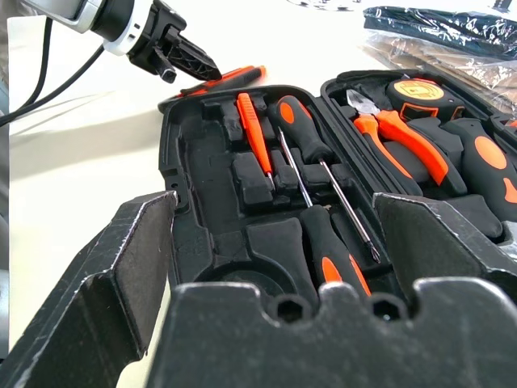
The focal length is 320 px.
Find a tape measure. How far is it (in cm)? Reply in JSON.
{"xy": [417, 99], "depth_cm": 29.4}
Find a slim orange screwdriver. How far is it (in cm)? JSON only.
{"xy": [252, 127], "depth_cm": 26.9}
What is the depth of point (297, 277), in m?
0.175
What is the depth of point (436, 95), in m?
0.296
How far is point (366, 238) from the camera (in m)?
0.198
